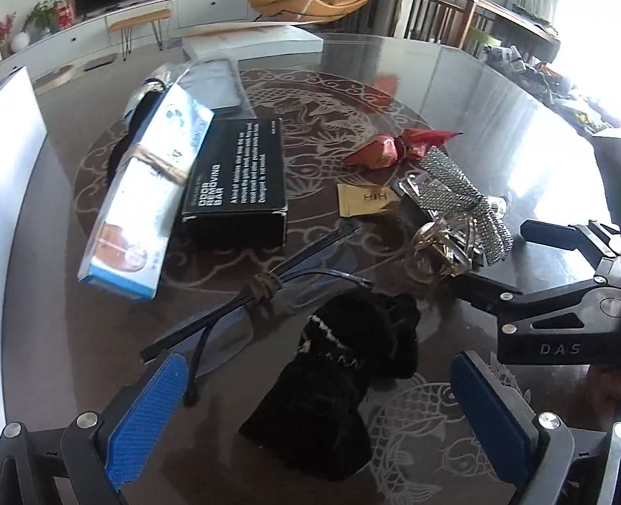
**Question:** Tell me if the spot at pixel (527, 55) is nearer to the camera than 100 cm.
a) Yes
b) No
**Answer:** b

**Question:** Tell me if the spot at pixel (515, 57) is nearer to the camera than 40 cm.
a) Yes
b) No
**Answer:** b

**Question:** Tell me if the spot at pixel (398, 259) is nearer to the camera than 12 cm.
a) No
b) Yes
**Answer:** a

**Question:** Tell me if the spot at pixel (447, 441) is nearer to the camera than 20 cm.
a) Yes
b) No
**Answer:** a

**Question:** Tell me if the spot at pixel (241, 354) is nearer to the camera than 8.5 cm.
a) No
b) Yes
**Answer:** a

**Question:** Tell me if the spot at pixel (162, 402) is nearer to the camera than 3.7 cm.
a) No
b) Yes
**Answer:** a

